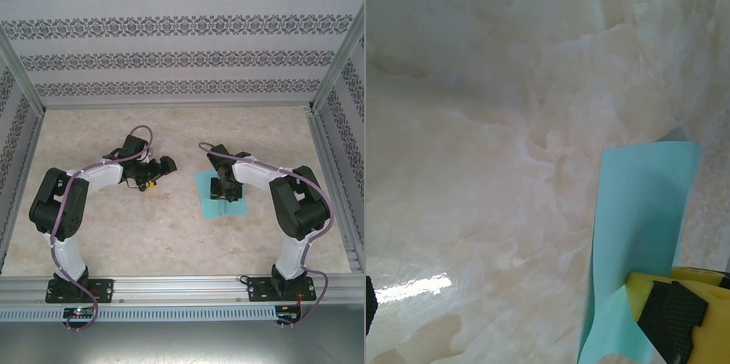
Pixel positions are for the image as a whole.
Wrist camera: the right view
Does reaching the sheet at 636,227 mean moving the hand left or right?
Right.
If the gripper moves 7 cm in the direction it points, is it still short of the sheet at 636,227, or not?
Yes.
